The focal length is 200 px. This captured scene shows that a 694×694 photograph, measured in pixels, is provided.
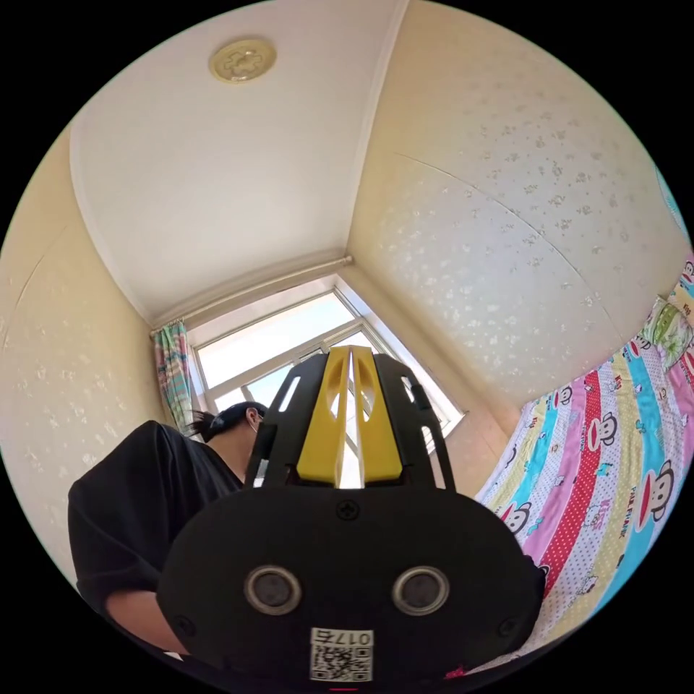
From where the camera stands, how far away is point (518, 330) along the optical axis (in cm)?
127.7

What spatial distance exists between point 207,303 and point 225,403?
114.7 centimetres

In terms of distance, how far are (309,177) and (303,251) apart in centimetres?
94.2

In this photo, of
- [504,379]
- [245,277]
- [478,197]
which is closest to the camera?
[478,197]

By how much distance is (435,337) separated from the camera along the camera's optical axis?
2.102 metres

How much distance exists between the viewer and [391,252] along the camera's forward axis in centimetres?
211.5

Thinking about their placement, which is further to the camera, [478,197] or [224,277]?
[224,277]

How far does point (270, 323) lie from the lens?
244.2cm

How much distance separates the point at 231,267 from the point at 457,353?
2680 mm

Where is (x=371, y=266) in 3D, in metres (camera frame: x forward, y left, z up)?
(2.494, -0.338, 1.131)

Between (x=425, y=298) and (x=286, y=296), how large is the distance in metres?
1.682

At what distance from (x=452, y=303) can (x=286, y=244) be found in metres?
1.992

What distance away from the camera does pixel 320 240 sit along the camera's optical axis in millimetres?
2403

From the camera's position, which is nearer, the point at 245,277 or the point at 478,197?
the point at 478,197

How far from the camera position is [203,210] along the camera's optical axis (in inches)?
50.81

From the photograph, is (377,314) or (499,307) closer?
(499,307)

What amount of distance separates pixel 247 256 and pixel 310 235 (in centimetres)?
82.5

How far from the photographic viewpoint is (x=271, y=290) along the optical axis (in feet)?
7.477

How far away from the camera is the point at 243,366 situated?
2092 millimetres

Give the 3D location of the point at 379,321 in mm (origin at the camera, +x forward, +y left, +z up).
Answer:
(2330, -396, 364)

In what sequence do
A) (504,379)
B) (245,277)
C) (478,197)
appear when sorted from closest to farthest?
(478,197) → (504,379) → (245,277)

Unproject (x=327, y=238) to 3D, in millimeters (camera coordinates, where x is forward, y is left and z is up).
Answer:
(2437, 250, 1518)

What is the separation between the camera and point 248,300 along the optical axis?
2146 millimetres
